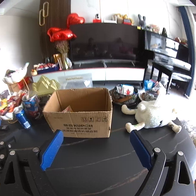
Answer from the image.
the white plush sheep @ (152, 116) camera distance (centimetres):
34.3
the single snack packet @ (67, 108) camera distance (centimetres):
43.0
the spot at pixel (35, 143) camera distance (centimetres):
31.3
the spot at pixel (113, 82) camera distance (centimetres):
151.8
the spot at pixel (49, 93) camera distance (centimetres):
49.5
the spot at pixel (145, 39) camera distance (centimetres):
121.0
